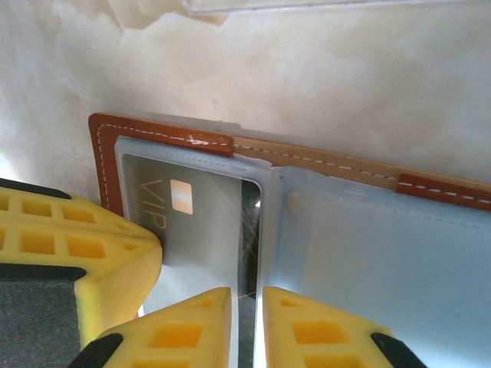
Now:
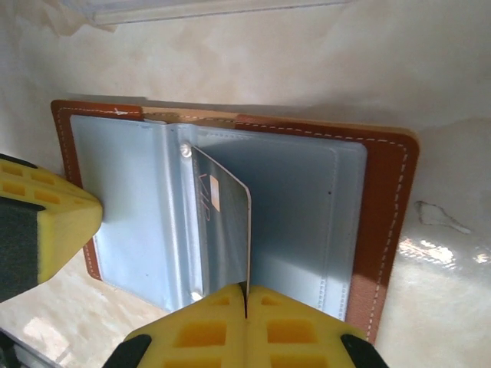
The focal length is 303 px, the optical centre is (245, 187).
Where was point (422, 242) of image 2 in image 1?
out of view
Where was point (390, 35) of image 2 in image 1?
out of view
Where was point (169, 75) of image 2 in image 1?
[315, 93]
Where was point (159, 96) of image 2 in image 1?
[292, 123]
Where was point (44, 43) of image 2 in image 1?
[96, 39]
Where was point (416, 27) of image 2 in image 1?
out of view
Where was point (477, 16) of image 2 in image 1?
out of view
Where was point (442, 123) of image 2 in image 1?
out of view
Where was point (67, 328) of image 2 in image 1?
out of view
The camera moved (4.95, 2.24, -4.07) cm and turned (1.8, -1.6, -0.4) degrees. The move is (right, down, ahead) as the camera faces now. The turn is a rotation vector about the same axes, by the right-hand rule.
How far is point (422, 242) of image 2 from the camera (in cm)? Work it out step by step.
In image 1: out of view, so can't triangulate
Depth by eye ~ 9.6 cm
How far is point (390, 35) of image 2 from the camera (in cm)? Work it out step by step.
In image 1: out of view, so can't triangulate
Depth by eye ~ 8.2 cm
